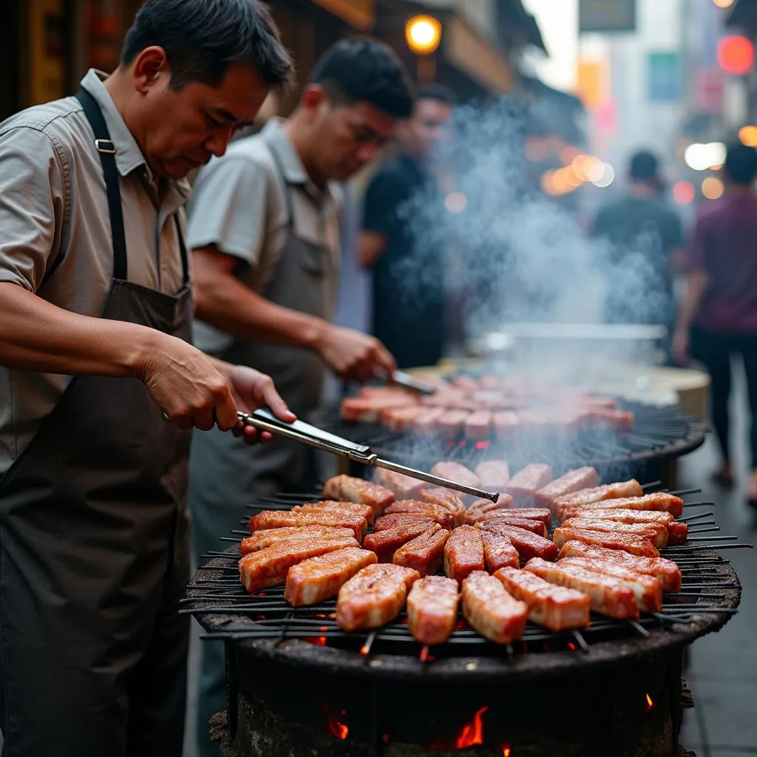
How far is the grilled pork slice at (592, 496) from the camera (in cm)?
334.4
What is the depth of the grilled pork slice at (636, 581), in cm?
231.1
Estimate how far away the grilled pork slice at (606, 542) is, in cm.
276.8
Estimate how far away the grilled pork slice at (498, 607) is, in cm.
217.0
